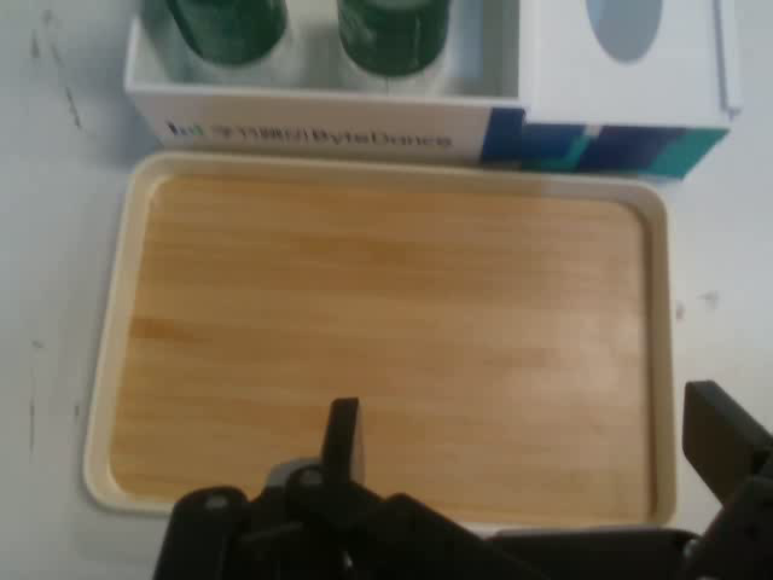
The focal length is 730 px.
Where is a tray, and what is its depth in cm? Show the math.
Location: (387, 343)
Endpoints: (104, 329), (670, 357)
Size in the image = √((670 - 104)² + (357 - 329)²) = 567 px
Real size ≈ 30.5 cm
Depth = focal length × real size / size in the image = 730 × 30.5 / 567 = 39.3 cm
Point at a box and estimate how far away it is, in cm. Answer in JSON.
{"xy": [314, 127], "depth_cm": 37.8}
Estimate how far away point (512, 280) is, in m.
0.41
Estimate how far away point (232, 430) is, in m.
0.39
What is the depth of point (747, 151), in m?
0.43
